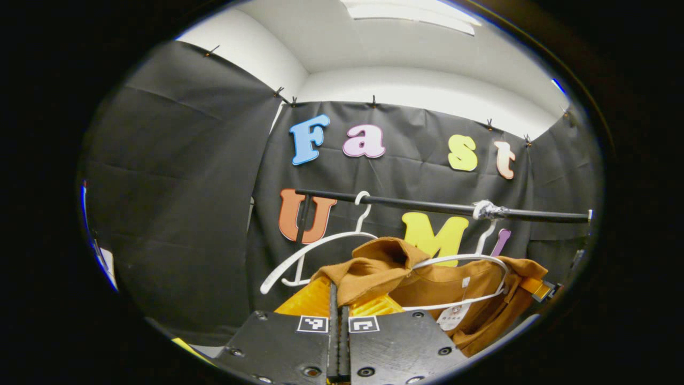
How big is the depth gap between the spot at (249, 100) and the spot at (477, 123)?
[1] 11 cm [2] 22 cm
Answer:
[1] 11 cm
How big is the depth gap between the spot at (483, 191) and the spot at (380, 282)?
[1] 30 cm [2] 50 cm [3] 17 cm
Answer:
[2] 50 cm
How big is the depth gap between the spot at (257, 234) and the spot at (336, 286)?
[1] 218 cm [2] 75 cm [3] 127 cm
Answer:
[2] 75 cm
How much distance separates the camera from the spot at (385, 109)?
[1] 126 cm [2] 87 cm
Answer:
[2] 87 cm
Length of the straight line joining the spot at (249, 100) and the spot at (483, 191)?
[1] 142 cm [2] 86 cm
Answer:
[1] 142 cm
